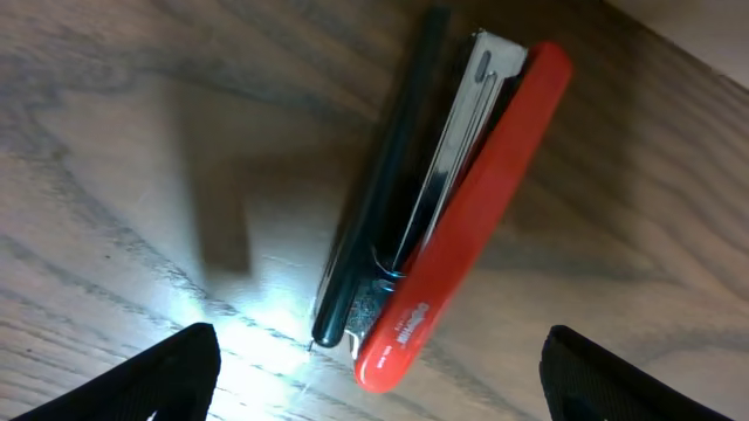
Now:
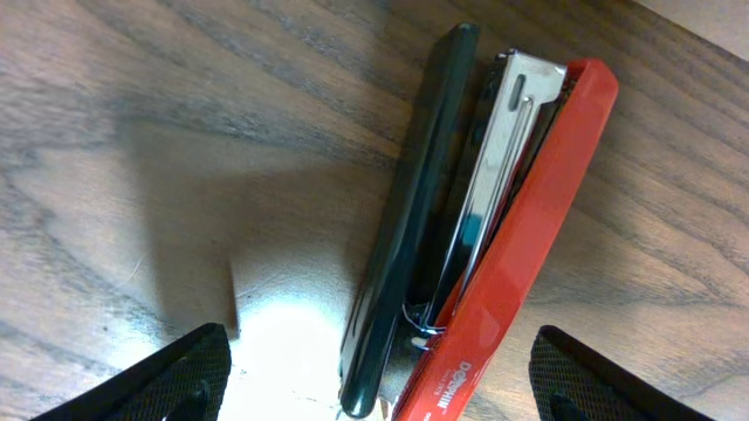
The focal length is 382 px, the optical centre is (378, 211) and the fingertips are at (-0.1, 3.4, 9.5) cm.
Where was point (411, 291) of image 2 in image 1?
[382, 241]
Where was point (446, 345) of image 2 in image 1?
[406, 288]
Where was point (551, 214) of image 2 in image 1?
[506, 179]
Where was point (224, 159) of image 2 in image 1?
[222, 111]
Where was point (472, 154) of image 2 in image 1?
[442, 121]
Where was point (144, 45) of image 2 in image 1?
[159, 4]
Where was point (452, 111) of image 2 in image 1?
[423, 82]
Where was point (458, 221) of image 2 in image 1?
[423, 182]
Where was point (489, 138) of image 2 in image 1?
[456, 107]
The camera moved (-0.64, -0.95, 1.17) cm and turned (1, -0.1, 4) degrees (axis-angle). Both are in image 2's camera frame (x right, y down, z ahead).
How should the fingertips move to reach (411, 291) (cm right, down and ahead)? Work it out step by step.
Match in image 1: (382, 241)
Lens distortion: small
With the camera's turn undone = (382, 241) rotated by (-1, 0.1, -4) degrees = (385, 247)
Disparity in y = 247 - 291 = -44 px
Pixels from centre = 247 - 211 = 36 px
Depth = (focal length · move down - pixels from centre · move ahead) / disparity = (382 · (-0.95) - 36 · 1.17) / (-44) = (-362.9 - 42.12) / (-44) = -405.02 / (-44) = 9.2 cm
Right of the camera = (x - centre x) · depth / focal length = (411 - 378) · 9.2 / 382 = 0.8 cm
Down from the camera = (y - centre y) · depth / focal length = (291 - 211) · 9.2 / 382 = 1.9 cm
Offset = (right, down, depth) - fingertips = (0.8, 1.9, 9.2) - (-0.1, 3.4, 9.5) = (0.9, -1.5, -0.3) cm
Is that point where the fingertips would close? maybe
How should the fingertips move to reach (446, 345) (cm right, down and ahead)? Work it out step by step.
Match in image 1: (406, 288)
Lens distortion: small
With the camera's turn undone = (406, 288) rotated by (-1, 0.1, -4) degrees = (412, 293)
Disparity in y = 293 - 345 = -52 px
Pixels from centre = 293 - 211 = 82 px
Depth = (focal length · move down - pixels from centre · move ahead) / disparity = (382 · (-0.95) - 82 · 1.17) / (-52) = (-362.9 - 95.94) / (-52) = -458.84 / (-52) = 8.8 cm
Right of the camera = (x - centre x) · depth / focal length = (446 - 378) · 8.8 / 382 = 1.6 cm
Down from the camera = (y - centre y) · depth / focal length = (345 - 211) · 8.8 / 382 = 3.1 cm
Offset = (right, down, depth) - fingertips = (1.6, 3.1, 8.8) - (-0.1, 3.4, 9.5) = (1.7, -0.3, -0.7) cm
Is that point where the fingertips would close? yes
